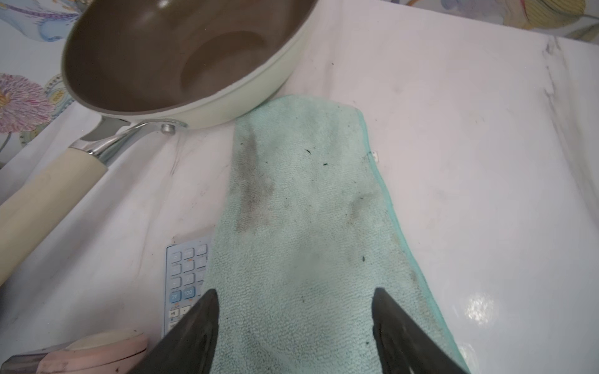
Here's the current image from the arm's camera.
Advance the TCP 1.8 in along its approach direction: would it remain short of the pale blue calculator at [186, 278]? If something is missing from the image, reply "none".
Answer:
yes
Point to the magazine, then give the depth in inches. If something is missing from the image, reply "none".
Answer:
none
